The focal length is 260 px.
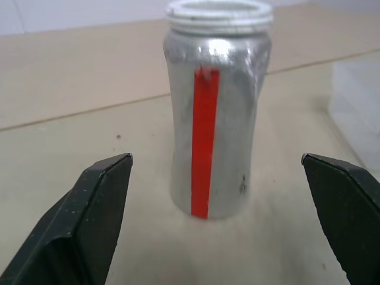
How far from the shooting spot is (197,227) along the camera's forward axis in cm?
16.6

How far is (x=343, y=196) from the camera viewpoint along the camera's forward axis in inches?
3.04

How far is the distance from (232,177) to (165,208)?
0.182ft

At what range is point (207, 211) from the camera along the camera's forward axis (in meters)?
0.163

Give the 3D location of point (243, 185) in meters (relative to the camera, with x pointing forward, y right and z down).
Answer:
(0.166, 0.034, 0.028)

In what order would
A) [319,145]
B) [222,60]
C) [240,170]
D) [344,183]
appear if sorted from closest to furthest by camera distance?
1. [344,183]
2. [222,60]
3. [240,170]
4. [319,145]

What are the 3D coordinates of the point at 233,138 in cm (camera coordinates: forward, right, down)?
(13.3, 2.2, -0.2)

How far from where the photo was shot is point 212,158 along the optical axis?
13.8 cm

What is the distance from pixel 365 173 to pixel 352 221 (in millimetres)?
15

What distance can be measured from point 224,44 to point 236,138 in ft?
0.157

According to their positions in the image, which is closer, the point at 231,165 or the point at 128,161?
the point at 128,161

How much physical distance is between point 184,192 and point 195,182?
18 mm

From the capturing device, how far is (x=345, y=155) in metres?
0.213

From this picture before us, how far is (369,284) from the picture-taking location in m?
0.065

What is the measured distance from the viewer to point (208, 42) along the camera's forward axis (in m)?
0.110

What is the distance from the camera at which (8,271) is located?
5.5 cm

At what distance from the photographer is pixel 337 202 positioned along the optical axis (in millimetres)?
80

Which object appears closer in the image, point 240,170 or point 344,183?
point 344,183

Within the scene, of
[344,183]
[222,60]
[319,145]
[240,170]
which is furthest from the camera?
[319,145]

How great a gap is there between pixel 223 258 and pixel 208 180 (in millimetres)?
47

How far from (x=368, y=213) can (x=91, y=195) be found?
71 millimetres

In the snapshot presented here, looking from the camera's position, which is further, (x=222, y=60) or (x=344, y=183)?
(x=222, y=60)

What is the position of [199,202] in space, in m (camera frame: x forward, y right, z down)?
(0.160, 0.006, 0.037)
